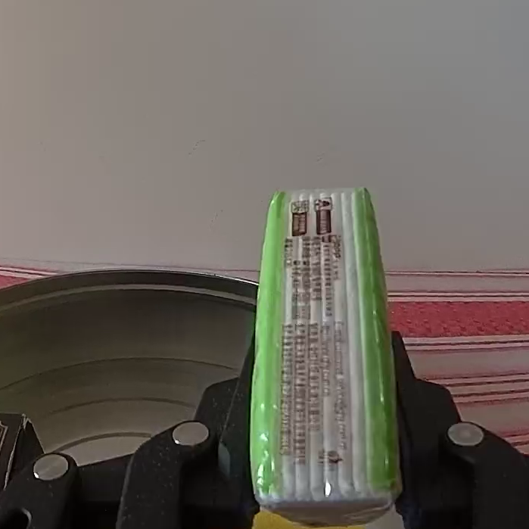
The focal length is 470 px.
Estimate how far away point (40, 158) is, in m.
0.367
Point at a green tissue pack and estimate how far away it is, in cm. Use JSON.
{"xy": [325, 362], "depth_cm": 8.1}
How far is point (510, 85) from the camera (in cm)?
38.5
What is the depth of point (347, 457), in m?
0.069
